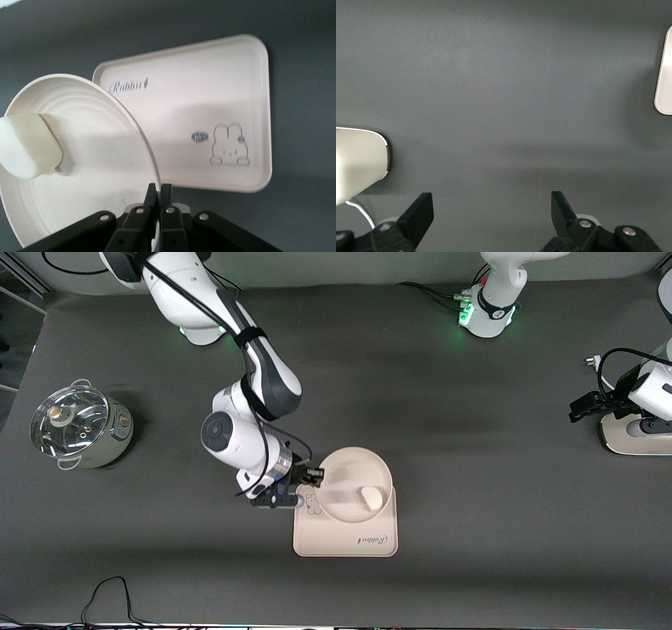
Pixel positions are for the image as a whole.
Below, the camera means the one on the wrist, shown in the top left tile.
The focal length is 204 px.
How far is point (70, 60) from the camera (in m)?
0.412
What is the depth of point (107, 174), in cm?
19.9
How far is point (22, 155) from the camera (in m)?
0.183
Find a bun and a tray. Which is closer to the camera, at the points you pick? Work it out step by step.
Bun: pixel (29, 147), depth ~ 18.5 cm
Tray: pixel (210, 94), depth ~ 30.9 cm
Compare the depths: 18.5 < 30.9
Closer: bun
